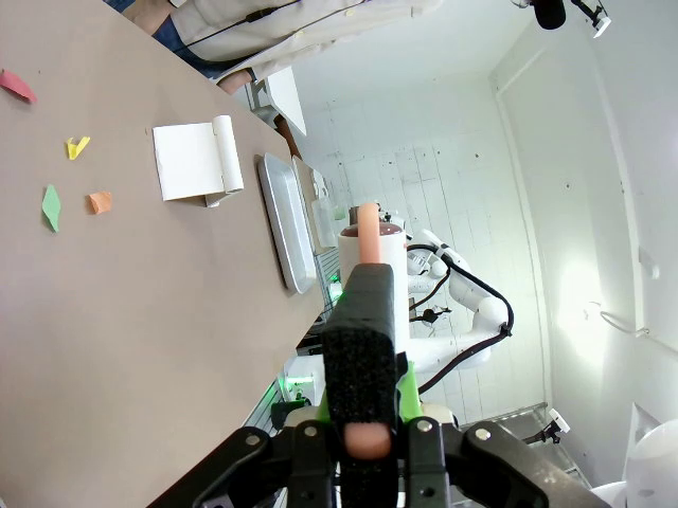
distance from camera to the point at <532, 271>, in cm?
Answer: The distance between the lens and the point at <532, 271> is 372.6 centimeters.
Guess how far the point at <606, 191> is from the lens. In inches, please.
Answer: The z-distance from the camera to the point at <606, 191> is 83.7 inches.
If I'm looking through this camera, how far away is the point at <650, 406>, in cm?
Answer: The distance between the lens and the point at <650, 406> is 177.1 centimeters.
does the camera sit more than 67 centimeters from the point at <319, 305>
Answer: Yes
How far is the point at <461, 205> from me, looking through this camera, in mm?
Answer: The range from the camera to the point at <461, 205> is 3812 millimeters.
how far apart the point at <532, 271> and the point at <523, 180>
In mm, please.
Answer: The vector from the point at <532, 271> to the point at <523, 180> has a length of 958 millimeters.
